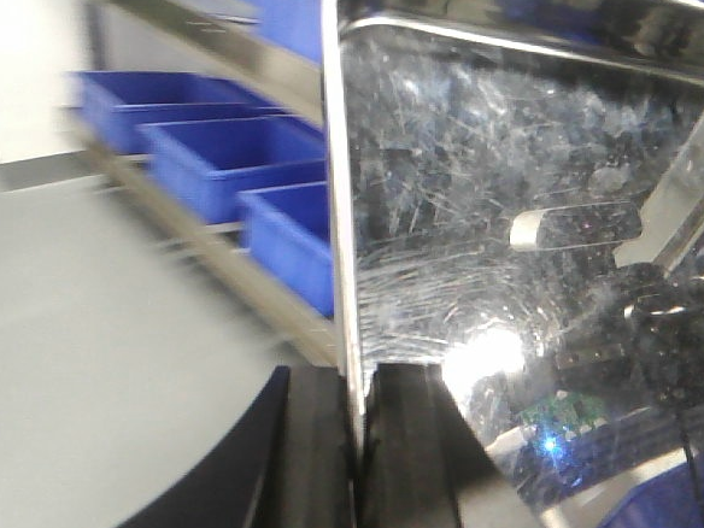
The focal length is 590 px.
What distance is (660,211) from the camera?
25.2 cm

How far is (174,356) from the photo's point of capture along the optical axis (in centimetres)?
151.7

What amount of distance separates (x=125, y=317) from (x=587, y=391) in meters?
1.554

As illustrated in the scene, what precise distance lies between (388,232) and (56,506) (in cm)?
127.0

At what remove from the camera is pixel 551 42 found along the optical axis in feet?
0.721

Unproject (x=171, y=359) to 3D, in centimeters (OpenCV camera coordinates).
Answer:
(-45.2, 23.9, 150.7)

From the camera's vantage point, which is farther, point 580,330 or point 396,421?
point 580,330

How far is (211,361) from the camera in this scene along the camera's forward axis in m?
1.526

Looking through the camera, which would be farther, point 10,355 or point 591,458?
point 10,355

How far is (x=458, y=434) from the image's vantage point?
0.096 meters

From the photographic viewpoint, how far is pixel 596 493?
0.691 feet

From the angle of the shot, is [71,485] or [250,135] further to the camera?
[250,135]

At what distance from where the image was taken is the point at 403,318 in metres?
0.178

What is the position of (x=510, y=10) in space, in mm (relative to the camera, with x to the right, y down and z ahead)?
(55, -88, 203)

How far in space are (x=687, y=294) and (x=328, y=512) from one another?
0.707ft

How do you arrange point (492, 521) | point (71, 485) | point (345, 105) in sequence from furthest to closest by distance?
point (71, 485) > point (345, 105) > point (492, 521)

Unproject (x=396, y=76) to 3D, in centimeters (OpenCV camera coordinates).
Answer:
(1.5, -6.2, 19.5)

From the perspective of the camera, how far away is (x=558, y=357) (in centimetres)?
20.7

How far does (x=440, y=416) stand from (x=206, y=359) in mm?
1490

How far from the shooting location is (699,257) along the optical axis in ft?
0.843

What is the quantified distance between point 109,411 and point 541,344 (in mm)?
1347

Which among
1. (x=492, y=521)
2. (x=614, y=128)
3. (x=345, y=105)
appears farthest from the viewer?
(x=614, y=128)

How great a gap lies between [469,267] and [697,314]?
4.61 inches
